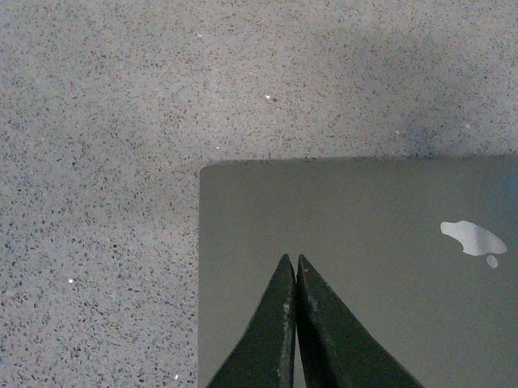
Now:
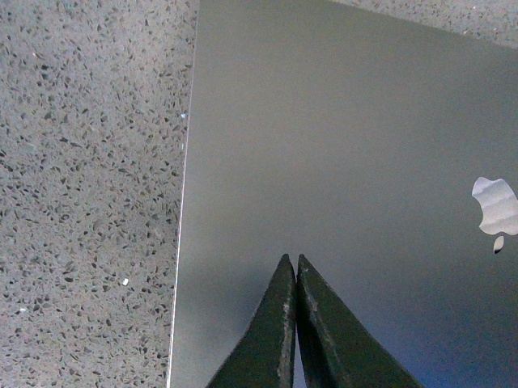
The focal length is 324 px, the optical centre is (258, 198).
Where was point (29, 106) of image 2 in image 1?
[108, 272]
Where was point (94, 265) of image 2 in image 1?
[156, 369]
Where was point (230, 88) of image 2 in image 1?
[227, 239]
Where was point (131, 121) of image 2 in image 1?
[168, 270]
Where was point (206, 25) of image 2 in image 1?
[207, 199]
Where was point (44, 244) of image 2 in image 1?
[125, 360]
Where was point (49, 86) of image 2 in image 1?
[118, 257]
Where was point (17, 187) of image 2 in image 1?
[106, 325]
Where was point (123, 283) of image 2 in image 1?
[175, 379]
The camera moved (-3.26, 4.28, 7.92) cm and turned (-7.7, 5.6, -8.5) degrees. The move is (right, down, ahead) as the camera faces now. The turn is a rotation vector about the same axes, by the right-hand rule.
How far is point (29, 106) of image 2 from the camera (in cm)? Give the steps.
Same point in image 1: (108, 272)
Lens distortion: small
With the camera's turn undone = (108, 272) rotated by (7.7, -5.6, 8.5) degrees = (64, 204)
Shift in y = 204 − 106 = 98 px
Pixels from centre = 204 − 198 = 6 px
Depth = (focal length × move down − pixels from centre × move ahead) ÷ shift = (324 × 4.28 − 6 × 7.92) ÷ 98 = (1386.72 − 47.52) ÷ 98 = 1339.2 ÷ 98 = 13.7 cm
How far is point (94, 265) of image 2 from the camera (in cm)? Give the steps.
Same point in image 1: (156, 369)
Lens distortion: small
With the camera's turn undone = (156, 369) rotated by (7.7, -5.6, 8.5) degrees = (106, 304)
Shift in y = 304 − 265 = 39 px
Pixels from centre = 304 − 198 = 106 px
Depth = (focal length × move down − pixels from centre × move ahead) ÷ shift = (324 × 4.28 − 106 × 7.92) ÷ 39 = (1386.72 − 839.52) ÷ 39 = 547.2 ÷ 39 = 14.0 cm
